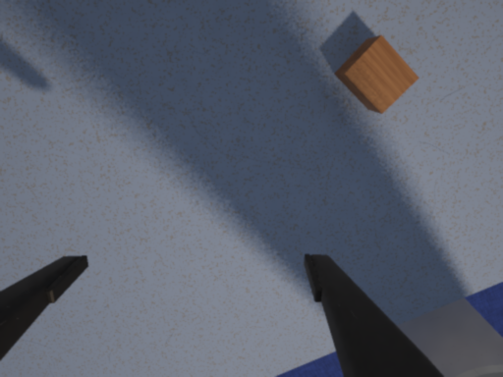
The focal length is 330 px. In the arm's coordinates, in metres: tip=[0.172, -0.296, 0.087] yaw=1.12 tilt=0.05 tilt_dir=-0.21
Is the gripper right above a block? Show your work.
Block: at (376, 75)
Spot straight below the gripper: (218, 180)
Gap right in the image: about 0.079 m
Gap up in the image: about 0.057 m
Image right, in the arm's axes = (cos(yaw), sin(yaw)) = (cos(1.12), sin(1.12)) = (0.436, 0.900)
Image up, in the arm's axes = (-sin(yaw), cos(yaw)) = (-0.900, 0.436)
Move = gap right * image right + gap up * image up = 0.079 * (0.436, 0.900) + 0.057 * (-0.900, 0.436) = (-0.017, 0.096) m
Target = tip + move = (0.172, -0.296) + (-0.017, 0.096) = (0.155, -0.200) m
Length of the move = sqrt((-0.017)^2 + 0.096^2) = 0.097 m
Lined up (within 0.02 m)? 0.097 >= 0.02, so no
